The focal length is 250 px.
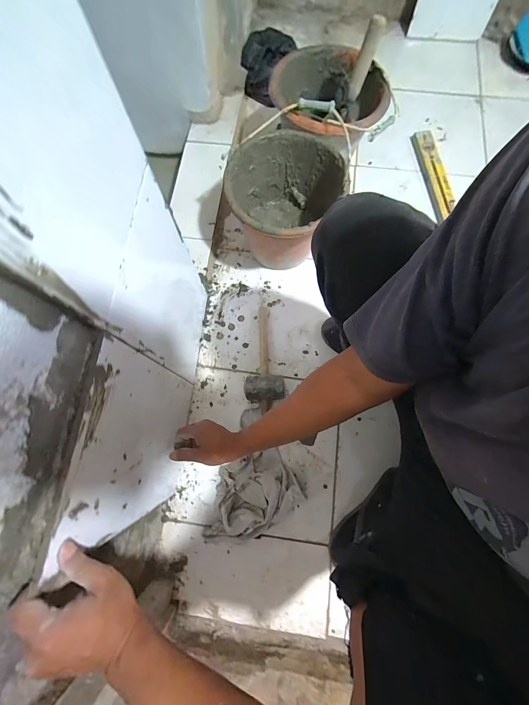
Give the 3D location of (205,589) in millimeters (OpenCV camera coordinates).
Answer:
(-121, 492, 491)

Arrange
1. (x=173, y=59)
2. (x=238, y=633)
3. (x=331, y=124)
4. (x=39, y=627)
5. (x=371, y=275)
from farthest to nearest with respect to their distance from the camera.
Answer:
(x=173, y=59), (x=331, y=124), (x=238, y=633), (x=371, y=275), (x=39, y=627)

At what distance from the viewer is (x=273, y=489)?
521 mm

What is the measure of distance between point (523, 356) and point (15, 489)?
16.09 inches

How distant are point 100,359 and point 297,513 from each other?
495 mm

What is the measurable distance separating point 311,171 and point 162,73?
53.7 cm

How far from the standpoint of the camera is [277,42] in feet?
2.825

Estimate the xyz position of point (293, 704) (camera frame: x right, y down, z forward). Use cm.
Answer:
(5.0, 61.2, 40.3)

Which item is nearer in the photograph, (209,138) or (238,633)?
(238,633)

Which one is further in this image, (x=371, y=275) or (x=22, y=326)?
(x=371, y=275)

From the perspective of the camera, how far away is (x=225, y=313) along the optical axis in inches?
26.89

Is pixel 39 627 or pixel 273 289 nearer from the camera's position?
pixel 39 627

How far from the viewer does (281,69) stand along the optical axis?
2.357 ft

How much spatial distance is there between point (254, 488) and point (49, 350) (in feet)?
1.493

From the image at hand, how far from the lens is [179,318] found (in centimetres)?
69.1

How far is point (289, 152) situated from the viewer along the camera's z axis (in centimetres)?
64.1

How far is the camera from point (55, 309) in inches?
9.38

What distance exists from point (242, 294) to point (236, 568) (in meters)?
0.642

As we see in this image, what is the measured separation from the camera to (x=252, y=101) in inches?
36.05

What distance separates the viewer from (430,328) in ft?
0.710

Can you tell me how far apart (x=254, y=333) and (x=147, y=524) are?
1.569 feet

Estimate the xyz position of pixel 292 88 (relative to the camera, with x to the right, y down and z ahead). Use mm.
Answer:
(77, -737, 758)

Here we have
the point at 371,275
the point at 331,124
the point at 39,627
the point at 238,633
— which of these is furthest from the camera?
the point at 331,124
